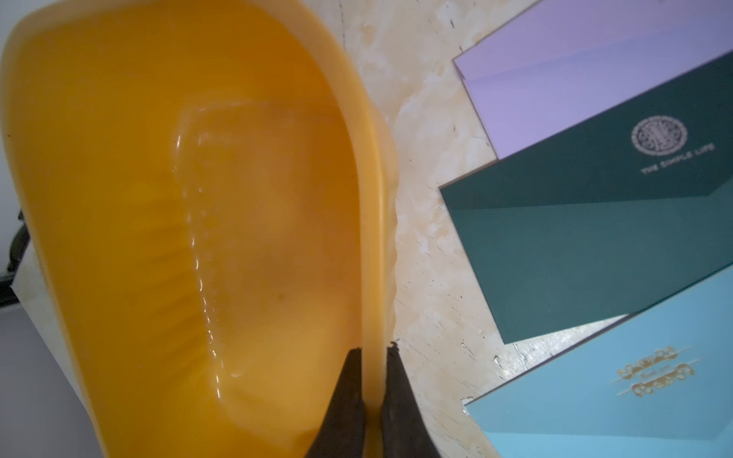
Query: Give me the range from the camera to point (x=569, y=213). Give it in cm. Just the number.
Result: 15.8
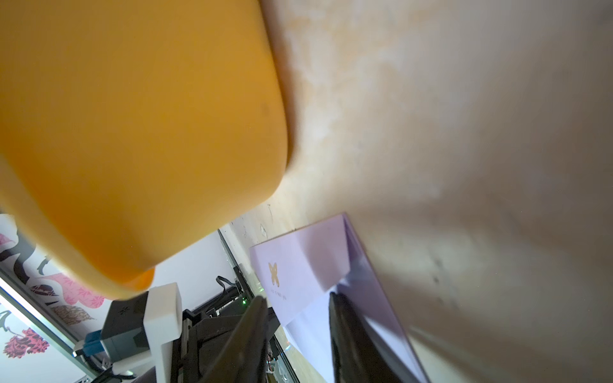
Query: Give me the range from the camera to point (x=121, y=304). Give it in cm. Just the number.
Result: 16.5
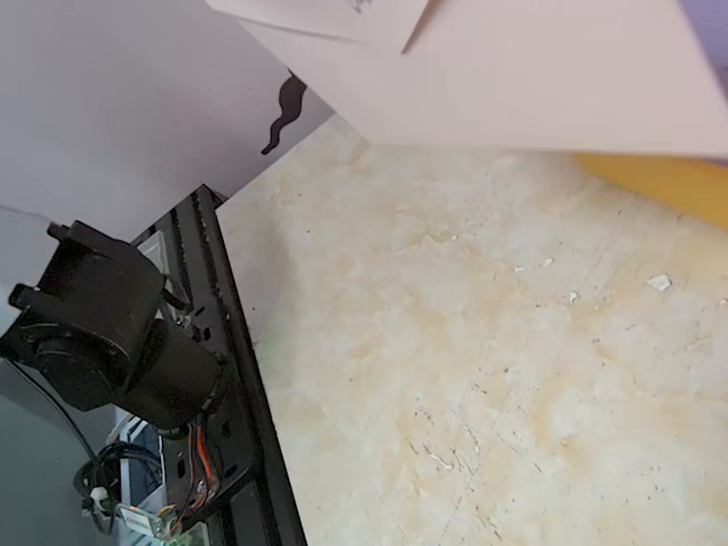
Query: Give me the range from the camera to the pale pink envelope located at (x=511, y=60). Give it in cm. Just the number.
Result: 17.2
